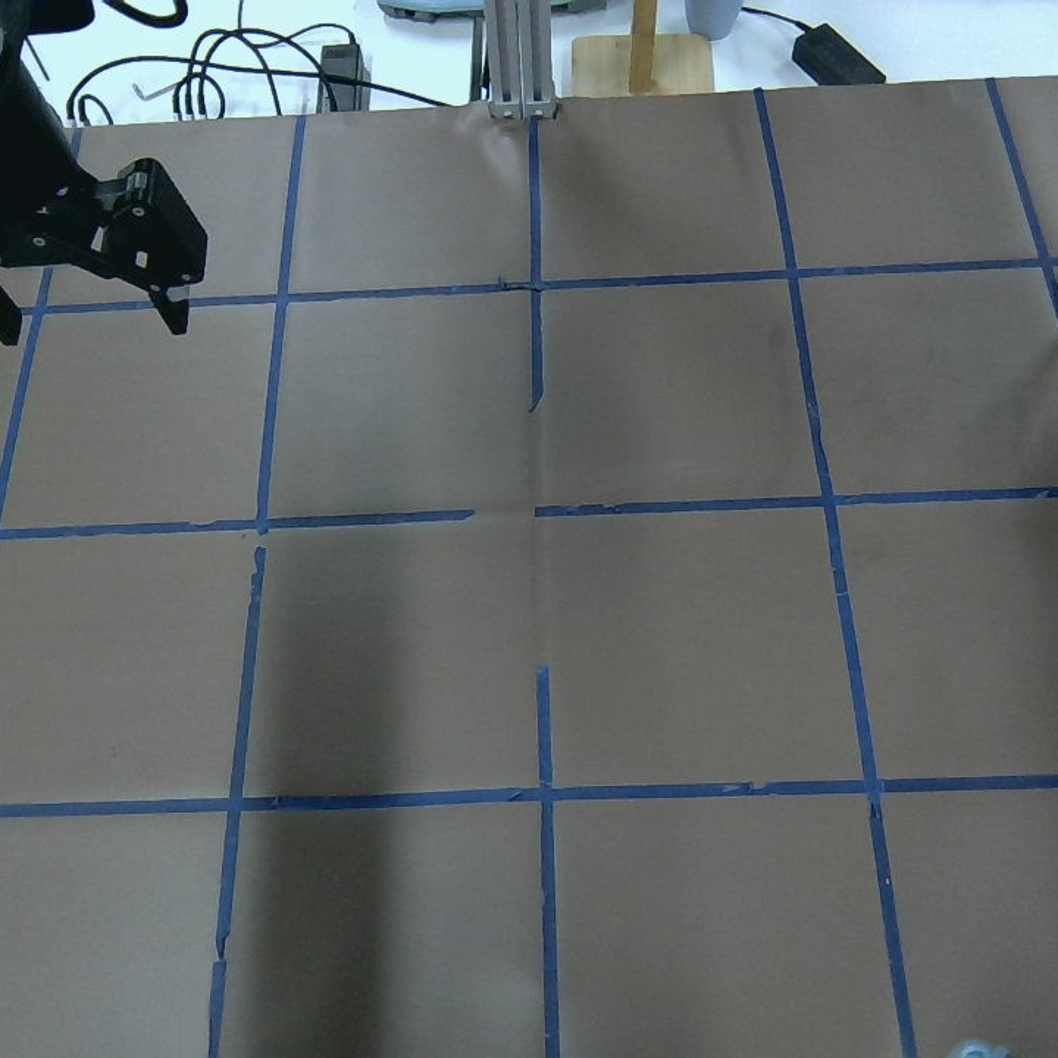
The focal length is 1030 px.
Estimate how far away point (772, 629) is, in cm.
83.0
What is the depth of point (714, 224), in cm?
99.8
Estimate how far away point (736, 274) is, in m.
0.976
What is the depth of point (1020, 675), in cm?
80.3
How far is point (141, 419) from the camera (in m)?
0.945
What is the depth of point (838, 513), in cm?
86.8
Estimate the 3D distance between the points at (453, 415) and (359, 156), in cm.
32.6
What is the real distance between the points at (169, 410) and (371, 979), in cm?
52.7
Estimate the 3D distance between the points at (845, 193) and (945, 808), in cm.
58.9
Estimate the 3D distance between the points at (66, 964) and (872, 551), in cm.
70.1
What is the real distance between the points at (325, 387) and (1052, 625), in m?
0.653
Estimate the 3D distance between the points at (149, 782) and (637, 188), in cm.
71.2
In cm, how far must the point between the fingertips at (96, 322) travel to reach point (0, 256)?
7.4
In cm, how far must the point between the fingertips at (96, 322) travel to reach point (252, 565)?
35.0
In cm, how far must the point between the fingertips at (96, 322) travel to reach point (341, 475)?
36.6
